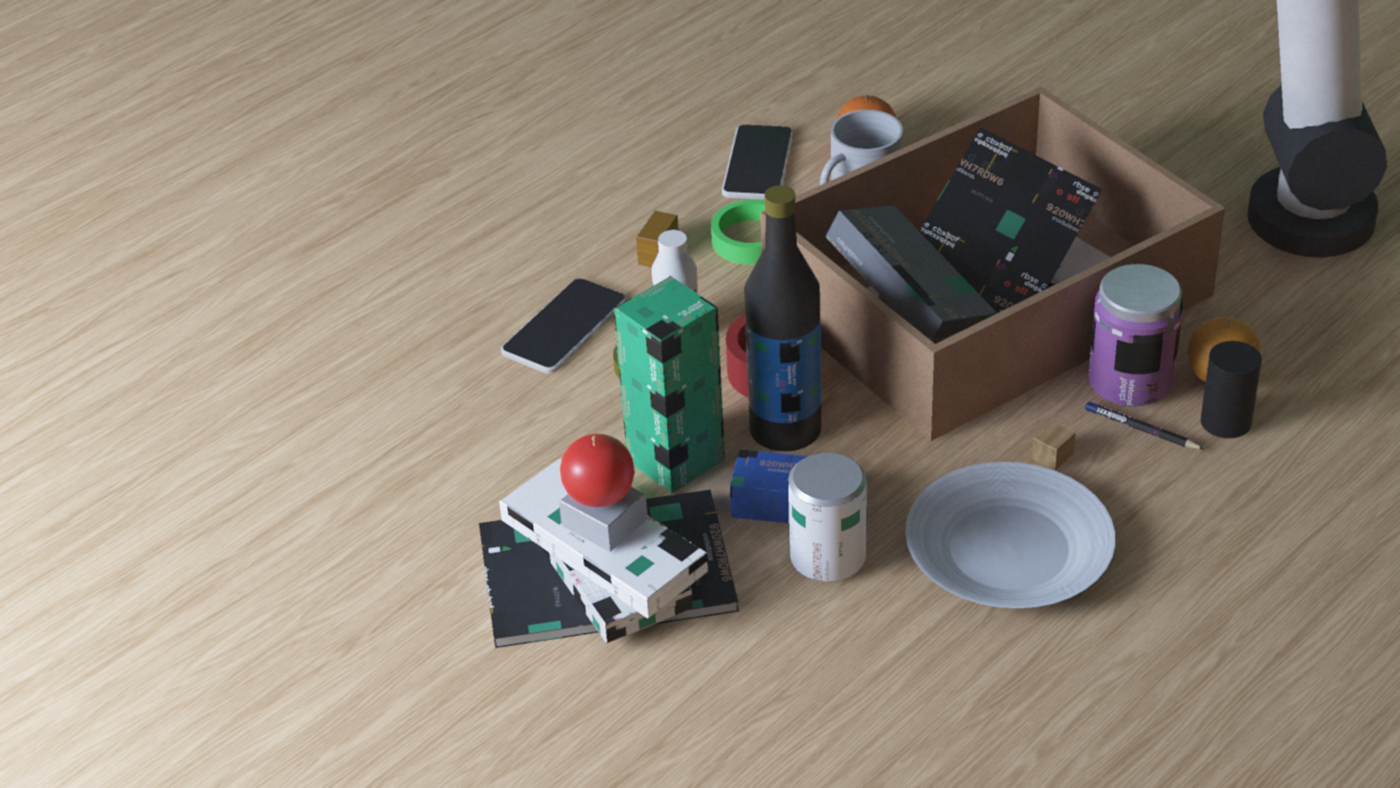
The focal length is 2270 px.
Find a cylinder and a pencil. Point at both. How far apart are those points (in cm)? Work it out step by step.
Cylinder: at (1230, 389), depth ~ 229.4 cm
Pencil: at (1141, 425), depth ~ 234.5 cm
Gap in the image plane ~ 8.8 cm
Depth gap = 234.5 - 229.4 = 5.1 cm
Straight-line distance = sqrt(gap in the image plane**2 + depth gap**2) = sqrt(8.8**2 + 5.1**2) = 10.2 cm
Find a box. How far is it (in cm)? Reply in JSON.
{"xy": [619, 571], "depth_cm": 213.5}
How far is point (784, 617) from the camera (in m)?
2.173
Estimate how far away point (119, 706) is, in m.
2.124
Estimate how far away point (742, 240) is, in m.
2.628
